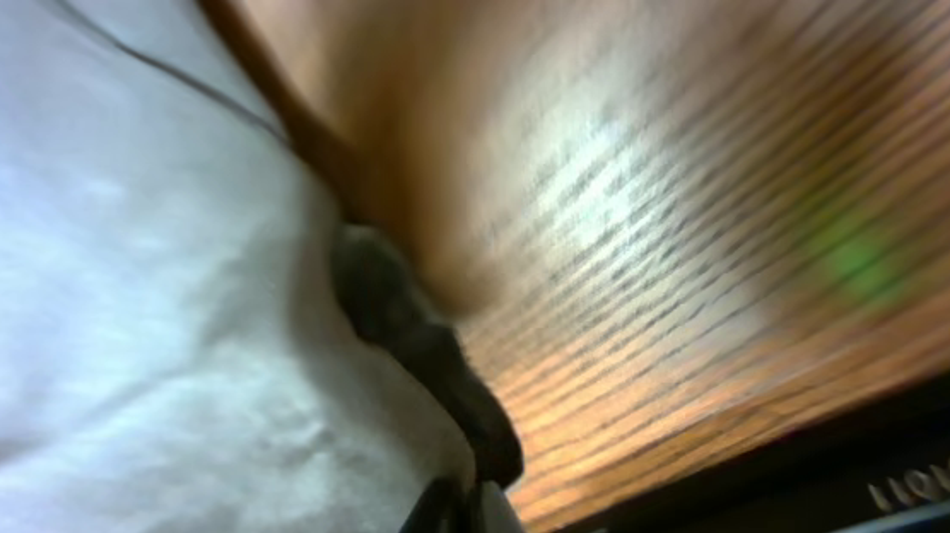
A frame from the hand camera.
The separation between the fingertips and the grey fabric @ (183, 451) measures 98 mm.
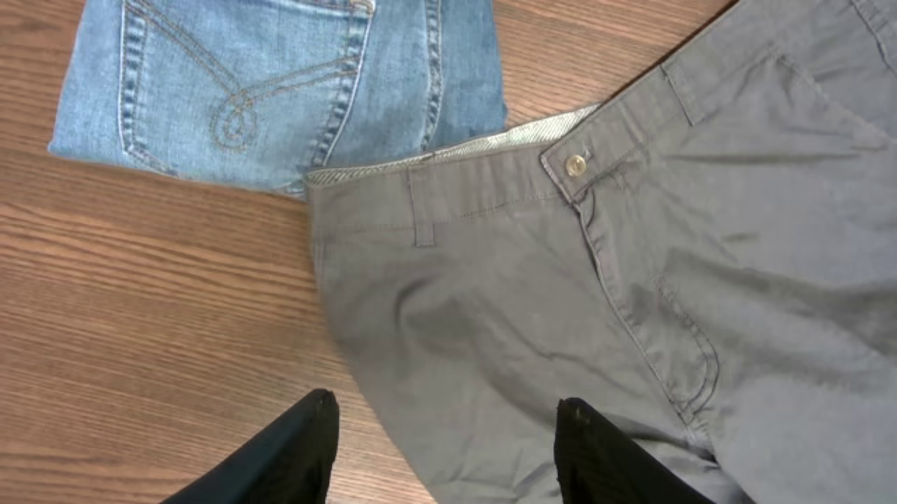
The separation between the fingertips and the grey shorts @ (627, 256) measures 269 mm.
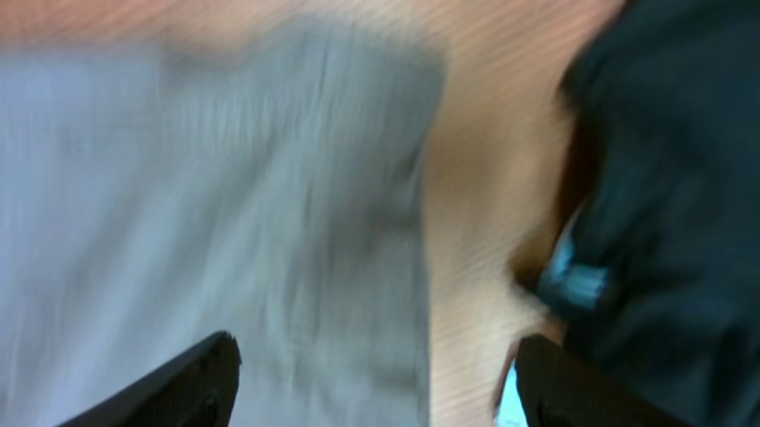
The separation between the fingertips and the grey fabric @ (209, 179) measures 154 mm.
